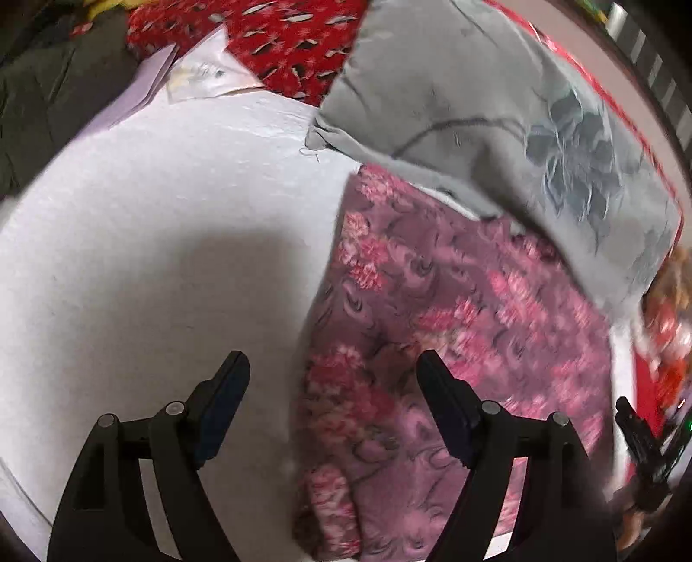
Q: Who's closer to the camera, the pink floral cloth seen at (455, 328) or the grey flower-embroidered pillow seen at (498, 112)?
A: The pink floral cloth.
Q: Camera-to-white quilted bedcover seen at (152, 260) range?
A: Around 5.7 inches.
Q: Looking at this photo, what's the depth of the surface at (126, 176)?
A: Around 7.0 inches.
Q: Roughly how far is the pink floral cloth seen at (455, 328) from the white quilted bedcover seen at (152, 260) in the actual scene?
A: Around 7.9 inches.
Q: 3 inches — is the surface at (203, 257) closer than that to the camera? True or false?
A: False.
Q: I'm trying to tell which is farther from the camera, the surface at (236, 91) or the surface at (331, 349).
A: The surface at (236, 91).
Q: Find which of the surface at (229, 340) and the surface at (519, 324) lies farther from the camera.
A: The surface at (519, 324).
